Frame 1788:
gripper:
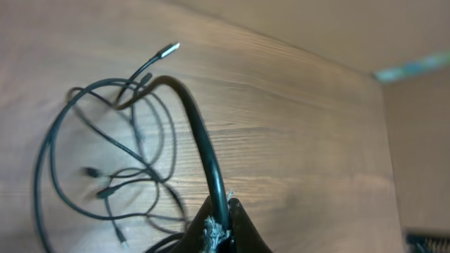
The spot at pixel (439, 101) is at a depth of 0.762m.
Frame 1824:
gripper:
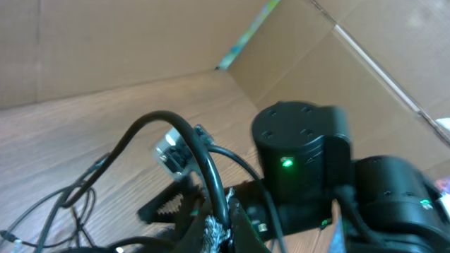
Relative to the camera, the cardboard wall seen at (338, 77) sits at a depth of 0.825m.
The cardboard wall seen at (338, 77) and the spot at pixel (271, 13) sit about 0.359m from each other.
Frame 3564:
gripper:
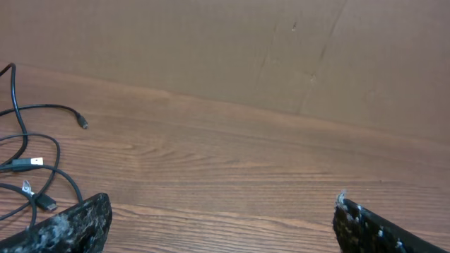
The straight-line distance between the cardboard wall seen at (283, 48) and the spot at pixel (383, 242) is 0.571m.
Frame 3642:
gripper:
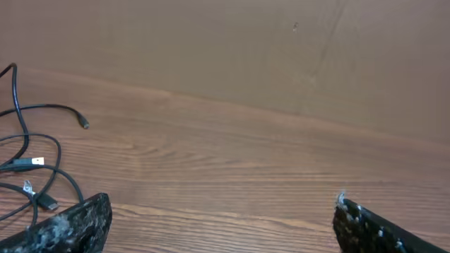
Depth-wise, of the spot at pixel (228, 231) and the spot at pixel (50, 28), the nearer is the spot at pixel (228, 231).
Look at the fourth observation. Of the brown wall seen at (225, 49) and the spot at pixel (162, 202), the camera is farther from the brown wall seen at (225, 49).
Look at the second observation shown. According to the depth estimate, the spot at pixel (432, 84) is 0.674m from the camera.
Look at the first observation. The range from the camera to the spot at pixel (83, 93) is 0.382m.
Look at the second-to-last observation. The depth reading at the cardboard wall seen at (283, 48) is 0.579m.
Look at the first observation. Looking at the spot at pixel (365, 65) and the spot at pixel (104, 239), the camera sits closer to the spot at pixel (104, 239).
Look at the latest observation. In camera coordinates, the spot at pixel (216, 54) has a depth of 0.575m.
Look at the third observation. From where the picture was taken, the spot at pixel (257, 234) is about 0.290m away.
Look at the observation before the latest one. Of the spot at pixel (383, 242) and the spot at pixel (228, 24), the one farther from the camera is the spot at pixel (228, 24).
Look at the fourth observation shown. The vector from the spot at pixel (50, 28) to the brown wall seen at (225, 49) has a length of 0.404m.
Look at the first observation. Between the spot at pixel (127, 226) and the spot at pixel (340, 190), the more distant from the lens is the spot at pixel (340, 190).
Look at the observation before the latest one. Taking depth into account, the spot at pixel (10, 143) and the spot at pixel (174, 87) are 0.355m apart.
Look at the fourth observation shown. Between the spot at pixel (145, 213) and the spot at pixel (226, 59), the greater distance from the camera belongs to the spot at pixel (226, 59).
